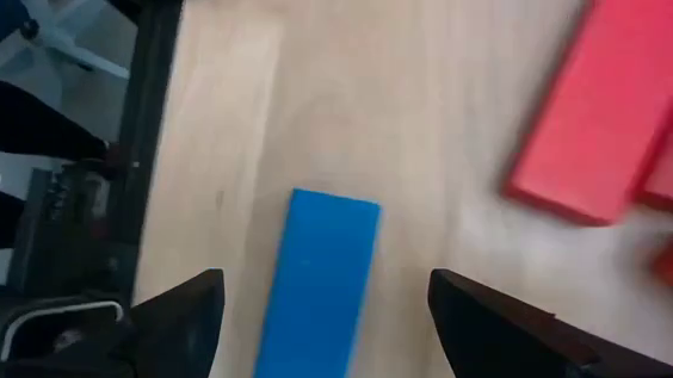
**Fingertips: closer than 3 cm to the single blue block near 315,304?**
yes

